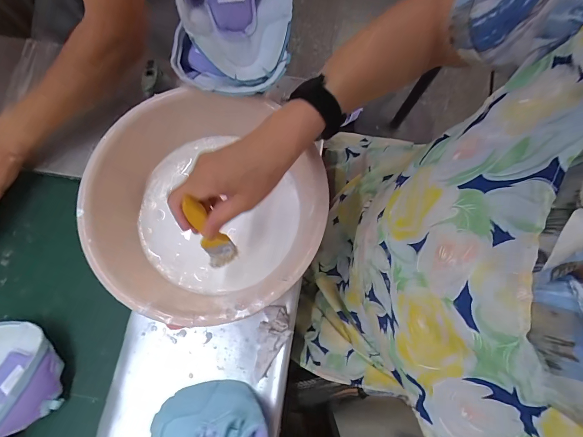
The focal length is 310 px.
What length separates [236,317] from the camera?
0.367m

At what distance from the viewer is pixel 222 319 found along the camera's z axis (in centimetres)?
36.6

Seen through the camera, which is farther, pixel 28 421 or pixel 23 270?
pixel 23 270

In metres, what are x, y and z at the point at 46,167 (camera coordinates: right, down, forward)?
(-0.423, -0.088, 0.543)

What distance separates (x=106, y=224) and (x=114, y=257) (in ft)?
0.151

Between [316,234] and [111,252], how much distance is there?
26.6 cm

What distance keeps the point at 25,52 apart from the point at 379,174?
68.5 centimetres

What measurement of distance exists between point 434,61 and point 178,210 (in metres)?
0.318

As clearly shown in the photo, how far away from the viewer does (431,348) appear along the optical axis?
249mm

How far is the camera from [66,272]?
52.1 cm

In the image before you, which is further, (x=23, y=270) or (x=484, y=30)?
(x=23, y=270)

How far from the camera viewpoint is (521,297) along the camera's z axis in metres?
0.197

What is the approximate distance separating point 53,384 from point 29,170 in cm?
34.9

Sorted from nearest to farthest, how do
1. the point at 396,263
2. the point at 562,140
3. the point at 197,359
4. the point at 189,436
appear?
the point at 562,140
the point at 396,263
the point at 189,436
the point at 197,359

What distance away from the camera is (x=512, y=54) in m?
0.250

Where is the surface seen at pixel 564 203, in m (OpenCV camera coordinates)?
(0.168, -0.009, 0.194)

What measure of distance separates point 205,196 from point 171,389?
336 mm

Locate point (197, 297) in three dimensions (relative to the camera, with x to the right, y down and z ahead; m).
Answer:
(-0.132, 0.110, 0.439)

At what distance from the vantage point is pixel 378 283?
323 millimetres

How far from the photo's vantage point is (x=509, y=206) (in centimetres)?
21.5

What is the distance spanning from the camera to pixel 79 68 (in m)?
0.507

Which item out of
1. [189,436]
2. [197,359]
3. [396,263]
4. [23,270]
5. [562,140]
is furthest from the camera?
[23,270]

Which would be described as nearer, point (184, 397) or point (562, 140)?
point (562, 140)
